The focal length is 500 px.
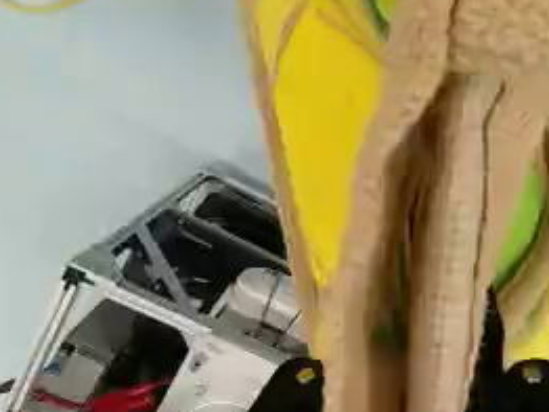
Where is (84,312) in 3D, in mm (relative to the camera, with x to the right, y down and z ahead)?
(-241, 140, 780)

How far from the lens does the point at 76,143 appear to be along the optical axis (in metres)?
1.275

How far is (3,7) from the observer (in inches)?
47.31

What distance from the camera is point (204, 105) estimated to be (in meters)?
1.189

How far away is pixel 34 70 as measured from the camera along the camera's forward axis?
1.235 meters

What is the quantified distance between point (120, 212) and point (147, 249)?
0.595 m

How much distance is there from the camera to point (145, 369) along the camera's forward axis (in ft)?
2.809

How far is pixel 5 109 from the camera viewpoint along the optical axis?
4.194ft

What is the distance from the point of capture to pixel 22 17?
3.942 ft

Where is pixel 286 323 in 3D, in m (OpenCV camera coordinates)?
(0.022, 0.172, 0.779)

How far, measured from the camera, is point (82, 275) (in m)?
0.695

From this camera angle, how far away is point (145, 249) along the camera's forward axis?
0.748 metres

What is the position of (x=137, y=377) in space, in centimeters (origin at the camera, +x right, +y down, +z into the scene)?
(-19.2, 25.4, 85.8)
